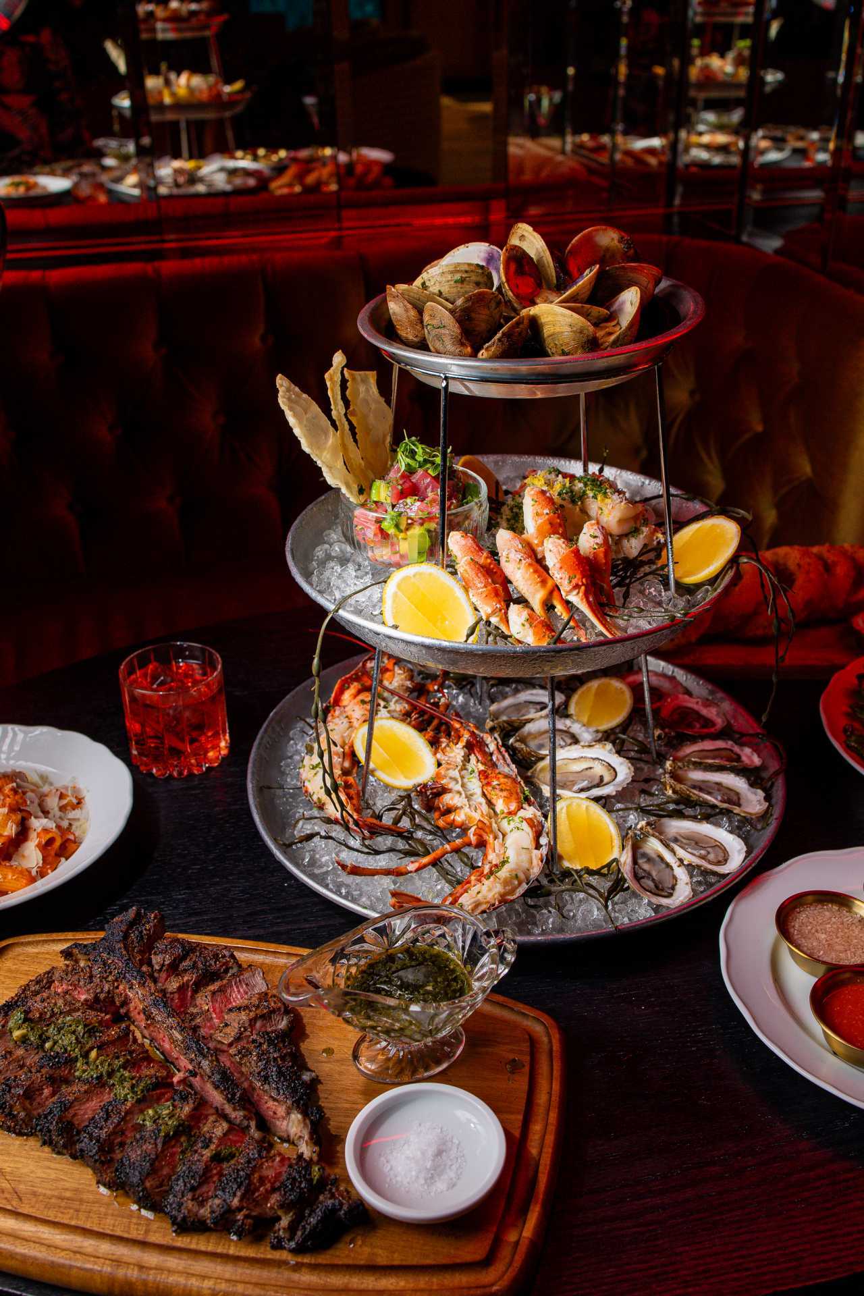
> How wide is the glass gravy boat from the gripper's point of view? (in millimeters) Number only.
157
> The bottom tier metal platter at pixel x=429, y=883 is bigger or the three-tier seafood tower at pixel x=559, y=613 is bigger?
three-tier seafood tower
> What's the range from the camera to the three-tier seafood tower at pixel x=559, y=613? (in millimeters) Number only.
1104
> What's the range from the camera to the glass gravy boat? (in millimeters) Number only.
1002
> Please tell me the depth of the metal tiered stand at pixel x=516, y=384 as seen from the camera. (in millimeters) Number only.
1040
